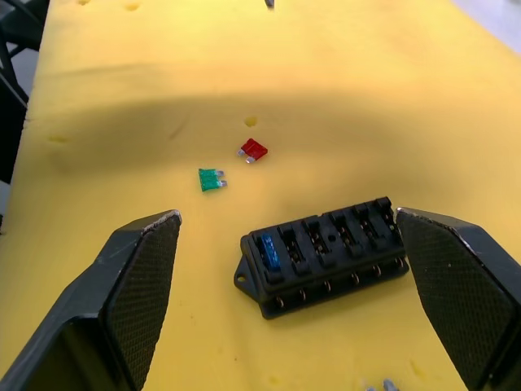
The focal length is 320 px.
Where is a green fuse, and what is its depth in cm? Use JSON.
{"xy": [208, 177], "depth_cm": 24.1}
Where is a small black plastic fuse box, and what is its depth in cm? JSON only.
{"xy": [299, 264], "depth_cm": 17.7}
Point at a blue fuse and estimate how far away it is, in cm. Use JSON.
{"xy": [273, 264], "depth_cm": 17.5}
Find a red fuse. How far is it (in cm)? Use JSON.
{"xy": [252, 148], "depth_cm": 26.0}
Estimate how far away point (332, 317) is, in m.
0.189
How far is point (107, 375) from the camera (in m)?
0.062
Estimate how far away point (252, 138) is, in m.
0.264
